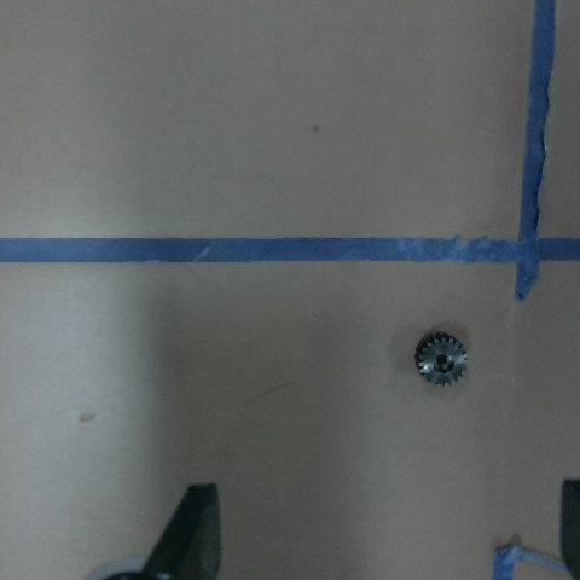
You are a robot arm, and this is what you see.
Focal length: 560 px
Query: How much does the wrist need to advance for the fingertips to be even with the small black toothed bearing gear?
Result: 89 millimetres
Query: wrist camera vertical offset from the tool axis to the small black toothed bearing gear
Result: Up by 21 millimetres
Query: Does the small black toothed bearing gear appear on the right-hand side relative to the gripper? Write 1 for yes and 0 for no.
Result: 1
